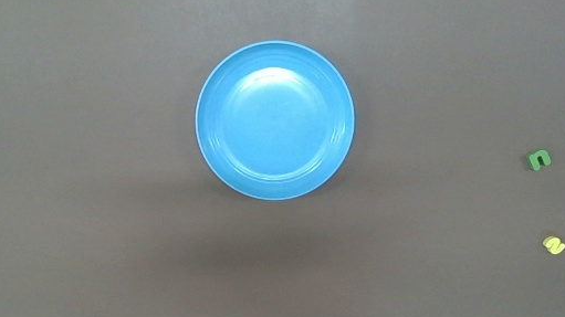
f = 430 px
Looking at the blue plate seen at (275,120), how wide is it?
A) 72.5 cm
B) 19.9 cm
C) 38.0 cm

B)

